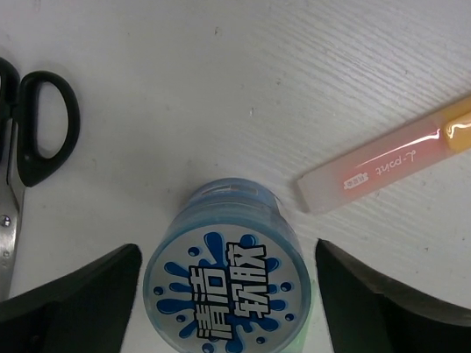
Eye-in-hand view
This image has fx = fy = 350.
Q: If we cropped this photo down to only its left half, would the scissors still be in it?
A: Yes.
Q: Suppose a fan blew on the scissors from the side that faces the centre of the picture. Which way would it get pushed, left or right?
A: Left.
